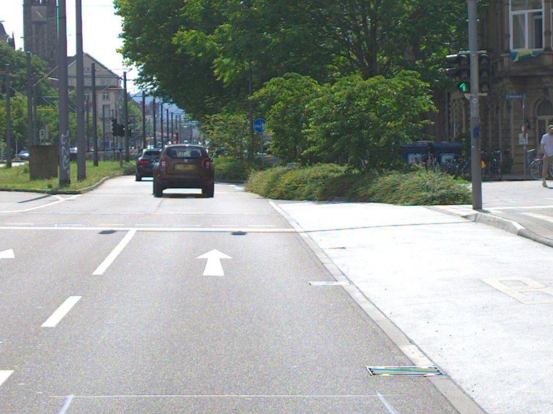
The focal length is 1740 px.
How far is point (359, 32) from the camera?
77.5 meters

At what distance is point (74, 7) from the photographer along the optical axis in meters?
56.6

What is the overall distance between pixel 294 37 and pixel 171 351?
6111 centimetres

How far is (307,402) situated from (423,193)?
29.7m

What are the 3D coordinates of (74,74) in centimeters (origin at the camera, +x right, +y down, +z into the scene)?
(-658, -431, 5670)

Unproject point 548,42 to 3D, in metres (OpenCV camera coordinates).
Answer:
(11.59, -6.99, 74.30)

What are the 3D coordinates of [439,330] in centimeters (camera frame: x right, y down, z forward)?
(137, 104, 1470)

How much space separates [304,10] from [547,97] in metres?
12.4

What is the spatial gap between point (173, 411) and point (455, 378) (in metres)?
2.19

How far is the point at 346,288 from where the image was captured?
62.9ft

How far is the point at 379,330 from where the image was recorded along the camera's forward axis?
14869 millimetres

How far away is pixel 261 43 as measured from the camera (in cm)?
7386

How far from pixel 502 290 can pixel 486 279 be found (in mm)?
1577

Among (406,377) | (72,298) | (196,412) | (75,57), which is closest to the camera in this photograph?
(196,412)

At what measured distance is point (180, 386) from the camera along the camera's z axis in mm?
11223

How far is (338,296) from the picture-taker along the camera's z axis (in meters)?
18.3

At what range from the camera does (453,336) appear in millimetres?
14163

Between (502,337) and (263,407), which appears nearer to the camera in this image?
(263,407)

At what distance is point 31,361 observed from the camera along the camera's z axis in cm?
1252

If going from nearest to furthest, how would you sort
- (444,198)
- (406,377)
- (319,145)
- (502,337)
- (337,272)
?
(406,377) → (502,337) → (337,272) → (444,198) → (319,145)

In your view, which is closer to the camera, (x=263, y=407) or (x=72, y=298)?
(x=263, y=407)

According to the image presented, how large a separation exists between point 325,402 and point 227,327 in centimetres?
442

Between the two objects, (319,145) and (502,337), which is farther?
(319,145)
